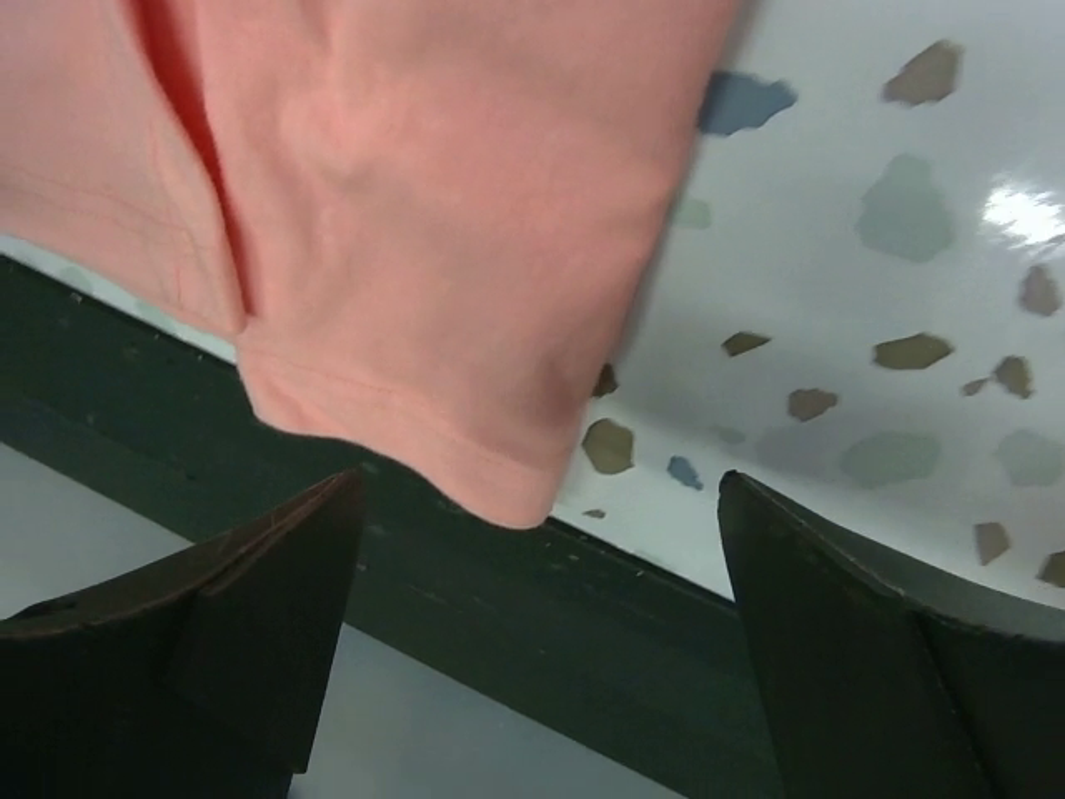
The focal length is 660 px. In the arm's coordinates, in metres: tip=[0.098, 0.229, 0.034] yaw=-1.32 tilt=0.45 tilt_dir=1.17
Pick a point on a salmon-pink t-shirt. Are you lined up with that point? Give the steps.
Salmon-pink t-shirt: at (408, 198)
Spot straight below the gripper: (568, 439)
Offset right in the image: about -0.038 m
Offset up in the image: about 0.057 m
Image right, in the arm's axes = (cos(yaw), sin(yaw)) = (cos(-1.32), sin(-1.32)) = (0.248, -0.969)
Image up, in the arm's axes = (-sin(yaw), cos(yaw)) = (0.969, 0.248)
Move = offset right * image right + offset up * image up = -0.038 * (0.248, -0.969) + 0.057 * (0.969, 0.248) = (0.046, 0.051) m
Goal = tip + move = (0.098, 0.229) + (0.046, 0.051) = (0.144, 0.280) m
Length of the move = sqrt(0.046^2 + 0.051^2) = 0.069 m
Lined up (within 0.02 m)? 0.069 >= 0.02, so no
